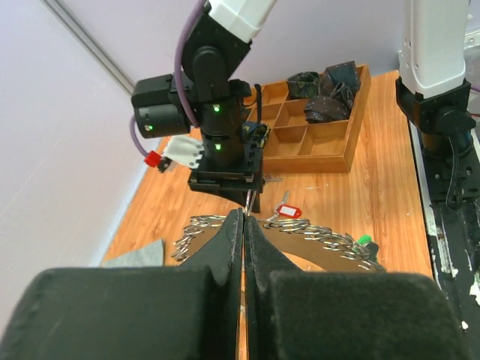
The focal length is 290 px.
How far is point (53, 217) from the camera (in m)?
0.67
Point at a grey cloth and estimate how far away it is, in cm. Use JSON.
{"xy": [148, 255], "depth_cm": 64.2}
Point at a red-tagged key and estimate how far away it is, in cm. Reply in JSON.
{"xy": [290, 211], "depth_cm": 54.4}
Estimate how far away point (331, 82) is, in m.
0.59
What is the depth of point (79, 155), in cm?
74.7
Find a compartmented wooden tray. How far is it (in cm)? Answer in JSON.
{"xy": [301, 146], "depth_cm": 57.7}
